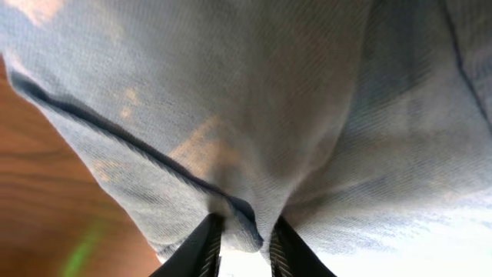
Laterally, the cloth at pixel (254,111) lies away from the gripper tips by 0.3 cm right.
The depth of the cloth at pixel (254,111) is 6.8 cm.
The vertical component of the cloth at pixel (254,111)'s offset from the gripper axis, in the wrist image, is 4.9 cm up.
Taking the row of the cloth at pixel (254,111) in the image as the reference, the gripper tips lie below it.
